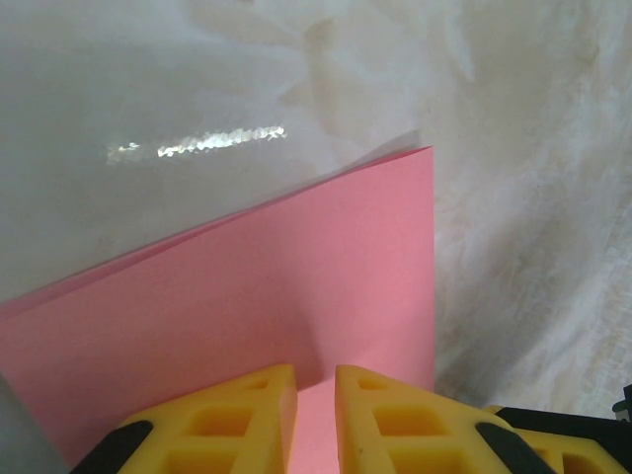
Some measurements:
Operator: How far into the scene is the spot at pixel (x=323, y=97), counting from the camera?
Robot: 3.1 inches from the camera.
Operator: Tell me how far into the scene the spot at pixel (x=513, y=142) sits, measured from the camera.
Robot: Somewhere near 5.1 inches.
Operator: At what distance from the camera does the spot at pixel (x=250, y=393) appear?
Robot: It's 2.9 inches away.
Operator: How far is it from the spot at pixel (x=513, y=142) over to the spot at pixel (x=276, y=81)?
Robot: Just about 3.7 inches.
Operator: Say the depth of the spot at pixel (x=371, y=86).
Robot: Maybe 3.4 inches.
